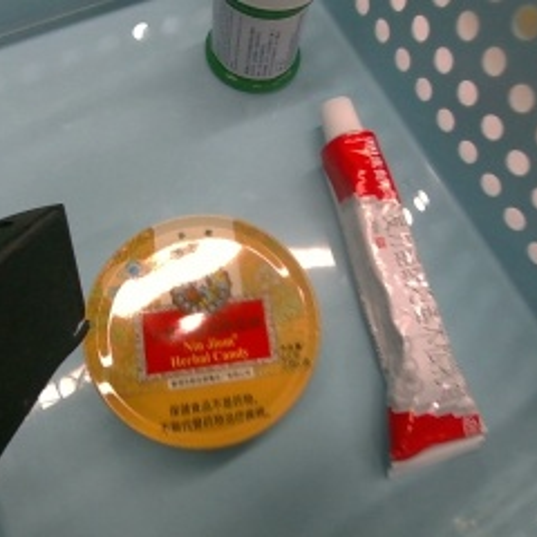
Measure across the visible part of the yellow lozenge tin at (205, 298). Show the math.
Actual size: about 6.8 cm
Endpoints: (191, 446), (213, 216)
Size in pixels = sqrt((213 - 191)^2 + (446 - 216)^2) = 231 px
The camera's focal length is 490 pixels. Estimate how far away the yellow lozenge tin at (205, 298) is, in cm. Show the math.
Distance = focal length * actual size / size in pixels = 490 * 6.8 / 231 = 14.4 cm
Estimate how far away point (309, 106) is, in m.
0.199
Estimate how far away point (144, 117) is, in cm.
18.8
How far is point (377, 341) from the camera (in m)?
0.165
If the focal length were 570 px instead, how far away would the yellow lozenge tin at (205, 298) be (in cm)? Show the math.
Distance = focal length * actual size / size in pixels = 570 * 6.8 / 231 = 16.8 cm
